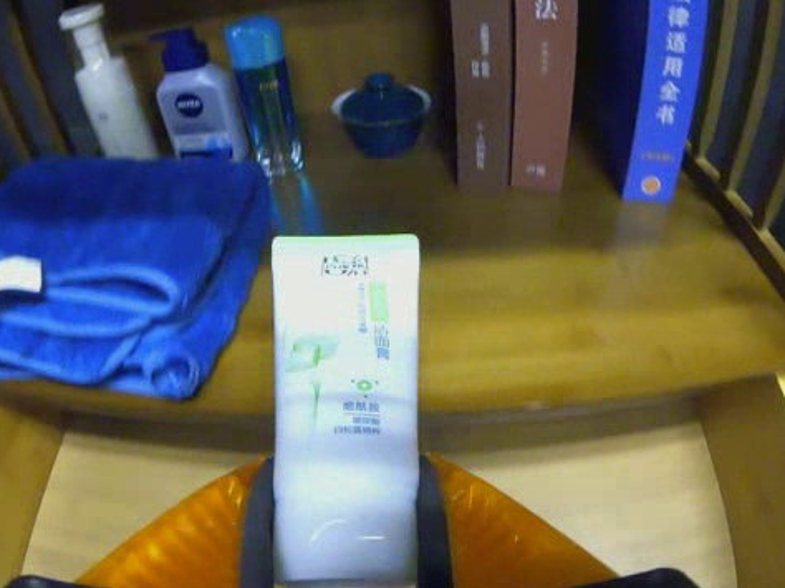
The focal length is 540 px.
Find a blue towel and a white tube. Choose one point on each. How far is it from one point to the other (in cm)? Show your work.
Blue towel: pixel (143, 231), depth ~ 27.5 cm
White tube: pixel (341, 277), depth ~ 14.5 cm
Difference across the image ~ 11.0 cm
Depth difference = 27.5 - 14.5 = 13.0 cm
Distance = sqrt(difference across the image**2 + depth difference**2) = sqrt(11.0**2 + 13.0**2) = 17.0 cm
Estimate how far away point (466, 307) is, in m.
0.287
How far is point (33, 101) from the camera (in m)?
0.379
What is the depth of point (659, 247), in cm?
30.2
